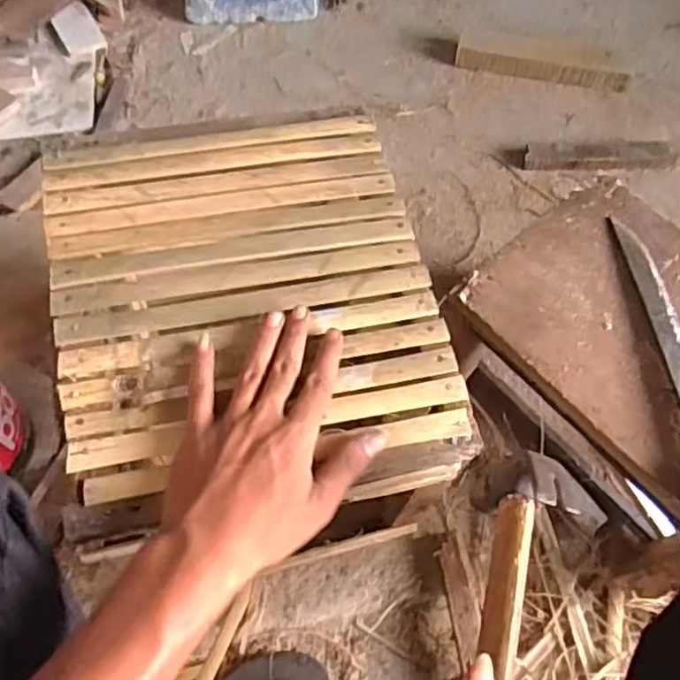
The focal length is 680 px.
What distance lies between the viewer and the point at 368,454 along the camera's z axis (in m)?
0.43

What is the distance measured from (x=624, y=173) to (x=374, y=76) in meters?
0.40

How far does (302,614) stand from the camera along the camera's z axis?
69.9 centimetres

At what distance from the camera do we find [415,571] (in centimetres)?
71.0

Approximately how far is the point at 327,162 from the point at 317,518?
0.28 metres

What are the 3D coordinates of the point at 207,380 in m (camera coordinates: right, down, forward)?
(-0.084, 0.026, 0.435)

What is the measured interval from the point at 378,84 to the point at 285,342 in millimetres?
701

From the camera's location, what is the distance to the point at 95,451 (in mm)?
431

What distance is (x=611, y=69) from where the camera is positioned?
1006 mm

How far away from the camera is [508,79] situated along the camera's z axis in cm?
103.6

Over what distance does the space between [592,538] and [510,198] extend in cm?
46.2

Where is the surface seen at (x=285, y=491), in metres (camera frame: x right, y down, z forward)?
(-0.031, 0.086, 0.393)

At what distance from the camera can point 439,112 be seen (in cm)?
100.4

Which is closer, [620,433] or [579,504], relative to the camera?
[620,433]

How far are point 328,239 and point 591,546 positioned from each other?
45.0 cm

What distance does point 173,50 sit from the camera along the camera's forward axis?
1.06 metres

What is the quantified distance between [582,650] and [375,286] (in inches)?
18.15

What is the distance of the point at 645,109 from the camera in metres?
1.01

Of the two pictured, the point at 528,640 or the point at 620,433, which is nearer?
the point at 620,433

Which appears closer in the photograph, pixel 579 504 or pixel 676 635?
pixel 676 635

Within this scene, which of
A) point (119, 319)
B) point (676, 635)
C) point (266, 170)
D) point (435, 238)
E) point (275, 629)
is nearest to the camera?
point (676, 635)

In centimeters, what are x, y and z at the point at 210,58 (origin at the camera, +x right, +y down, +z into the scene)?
(-20.1, -43.6, 105.5)

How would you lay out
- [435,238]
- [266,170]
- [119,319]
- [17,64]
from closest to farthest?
[119,319], [266,170], [435,238], [17,64]
